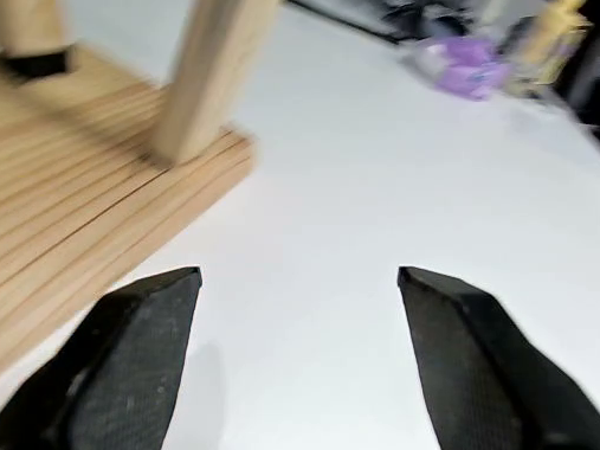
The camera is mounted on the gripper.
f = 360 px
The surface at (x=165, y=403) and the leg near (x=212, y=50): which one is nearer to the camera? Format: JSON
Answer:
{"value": "surface at (x=165, y=403)"}
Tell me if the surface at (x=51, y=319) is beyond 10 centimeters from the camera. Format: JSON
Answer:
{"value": true}
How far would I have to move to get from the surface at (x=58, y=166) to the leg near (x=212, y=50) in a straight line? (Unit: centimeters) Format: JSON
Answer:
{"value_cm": 8.3}
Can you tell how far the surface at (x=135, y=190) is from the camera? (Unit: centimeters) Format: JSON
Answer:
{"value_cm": 16.9}
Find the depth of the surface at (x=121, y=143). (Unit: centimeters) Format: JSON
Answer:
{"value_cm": 18.8}
